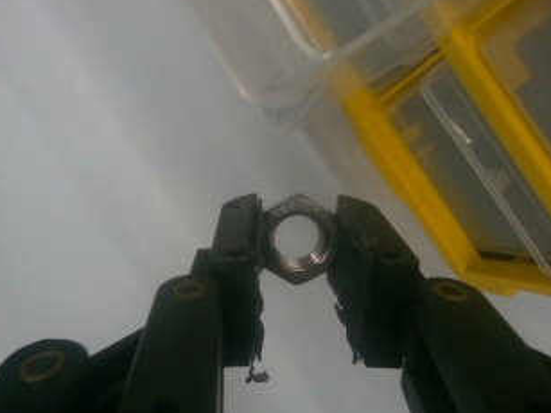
Distance of the spot at x=85, y=270 from the lens? In millimetres, please. Write numbers in words. -> Two hundred forty-eight millimetres.
Roughly how far is the spot at x=257, y=379 from the spot at x=85, y=270 in the actual scene? In millimetres, please. Write numbers in words. -> One hundred thirty-three millimetres.
The spot at x=196, y=333 — depth? In millimetres, please. Write numbers in words. -> Sixty-one millimetres.
